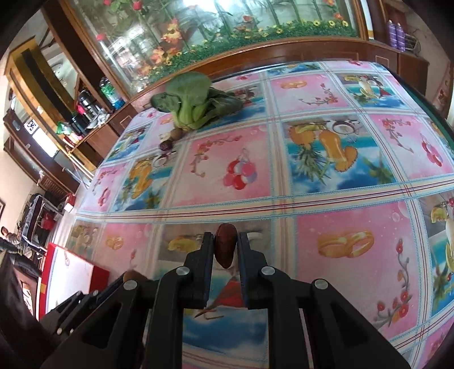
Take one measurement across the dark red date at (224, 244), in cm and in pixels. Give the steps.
Real span ≈ 3.1 cm
Edges: (222, 267), (227, 223)
Span in pixels = √((227 − 222)² + (267 − 223)²) = 44 px
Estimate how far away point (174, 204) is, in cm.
20.4
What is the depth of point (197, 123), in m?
0.275
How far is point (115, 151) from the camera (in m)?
0.388
